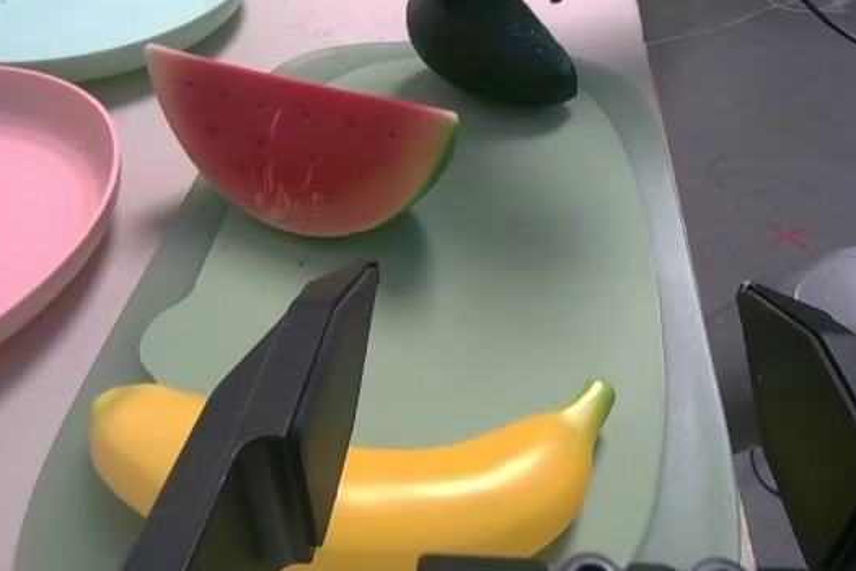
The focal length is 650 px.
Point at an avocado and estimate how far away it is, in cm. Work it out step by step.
Location: (481, 41)
Endpoints: (449, 81), (530, 10)
Apparent size = sqrt((530 - 449)^2 + (81 - 10)^2) = 108 px
Real size: about 5.4 cm
Distance = focal length * real size / apparent size = 650 * 5.4 / 108 = 32.5 cm
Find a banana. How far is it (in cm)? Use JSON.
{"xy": [496, 493], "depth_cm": 16.8}
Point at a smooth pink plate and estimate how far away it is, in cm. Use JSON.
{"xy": [51, 139], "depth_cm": 29.4}
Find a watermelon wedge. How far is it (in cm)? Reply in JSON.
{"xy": [322, 160], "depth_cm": 23.6}
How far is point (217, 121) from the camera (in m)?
0.239
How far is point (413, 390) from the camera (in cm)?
22.8
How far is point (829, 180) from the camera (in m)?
1.496
